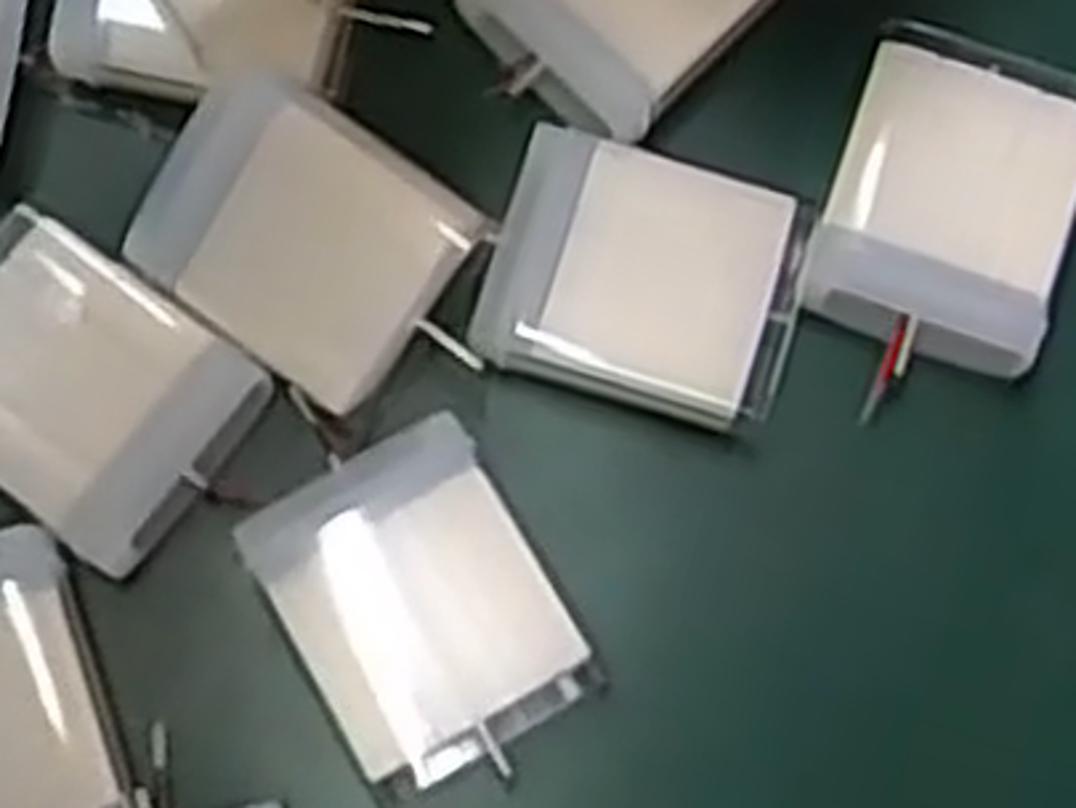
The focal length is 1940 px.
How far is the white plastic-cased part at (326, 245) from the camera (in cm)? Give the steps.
Edge pixels: (172, 148), (421, 326)
Actual span ≈ 5.1 cm
Span in pixels = √((421 - 172)² + (326 - 148)²) = 306 px
Distance from the camera = focal length · actual span / span in pixels = 1940 · 5.1 / 306 = 32.3 cm
